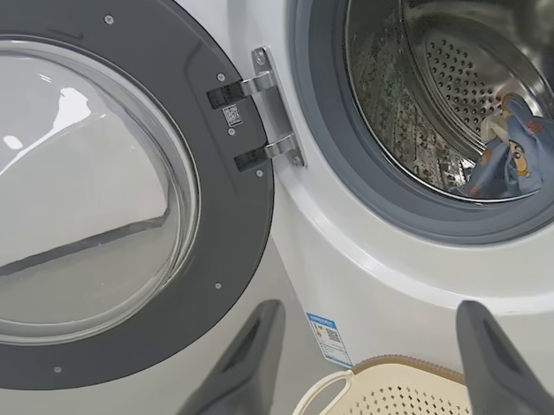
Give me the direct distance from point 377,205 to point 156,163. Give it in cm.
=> 23.0
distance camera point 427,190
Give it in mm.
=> 471
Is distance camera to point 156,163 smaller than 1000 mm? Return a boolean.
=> true
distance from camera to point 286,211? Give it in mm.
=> 577
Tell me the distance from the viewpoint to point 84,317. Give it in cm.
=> 47.4
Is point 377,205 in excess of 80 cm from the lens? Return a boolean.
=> false
